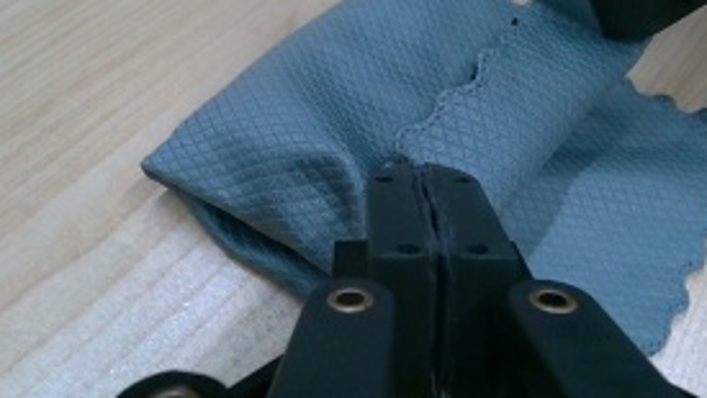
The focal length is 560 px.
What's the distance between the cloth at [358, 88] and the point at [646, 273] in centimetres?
8.8
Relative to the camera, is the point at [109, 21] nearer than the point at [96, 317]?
no
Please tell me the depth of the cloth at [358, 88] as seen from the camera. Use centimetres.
12.6
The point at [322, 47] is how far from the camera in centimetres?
13.2
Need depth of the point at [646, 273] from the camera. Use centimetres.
14.3
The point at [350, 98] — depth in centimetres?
12.4
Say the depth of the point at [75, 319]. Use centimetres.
13.1
